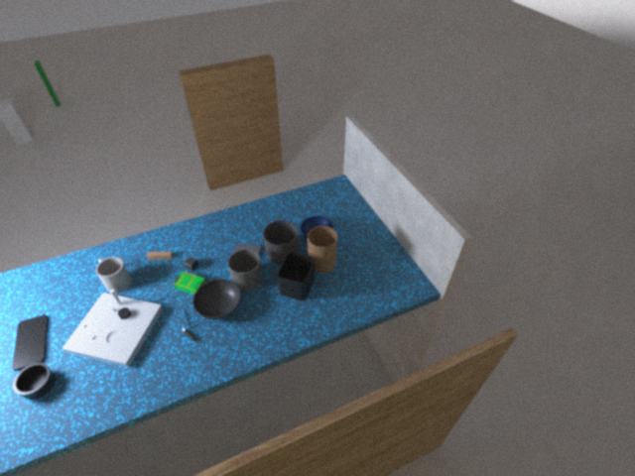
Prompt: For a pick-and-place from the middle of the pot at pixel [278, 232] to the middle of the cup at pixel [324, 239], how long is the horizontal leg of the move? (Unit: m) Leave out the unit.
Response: 0.13

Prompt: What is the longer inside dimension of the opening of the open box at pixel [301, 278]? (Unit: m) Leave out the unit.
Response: 0.09

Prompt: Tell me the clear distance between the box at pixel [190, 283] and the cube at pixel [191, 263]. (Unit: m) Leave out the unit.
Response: 0.02

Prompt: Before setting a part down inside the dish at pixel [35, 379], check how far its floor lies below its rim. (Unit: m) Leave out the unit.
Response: 0.03

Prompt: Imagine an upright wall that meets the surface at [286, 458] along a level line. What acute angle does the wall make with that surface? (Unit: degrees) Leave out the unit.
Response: 0

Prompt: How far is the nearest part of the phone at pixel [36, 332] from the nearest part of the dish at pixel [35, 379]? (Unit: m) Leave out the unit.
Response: 0.02

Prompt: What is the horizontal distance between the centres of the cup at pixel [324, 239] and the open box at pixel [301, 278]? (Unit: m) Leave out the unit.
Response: 0.11

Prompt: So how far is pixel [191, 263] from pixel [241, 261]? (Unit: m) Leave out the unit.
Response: 0.14

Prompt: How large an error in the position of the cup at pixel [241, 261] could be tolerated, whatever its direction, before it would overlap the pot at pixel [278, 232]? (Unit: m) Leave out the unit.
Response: 0.04

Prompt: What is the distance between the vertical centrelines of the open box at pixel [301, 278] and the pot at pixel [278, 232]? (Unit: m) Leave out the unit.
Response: 0.13

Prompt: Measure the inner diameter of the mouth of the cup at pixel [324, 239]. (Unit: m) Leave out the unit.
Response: 0.08

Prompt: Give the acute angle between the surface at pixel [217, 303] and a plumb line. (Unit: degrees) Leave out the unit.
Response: 90

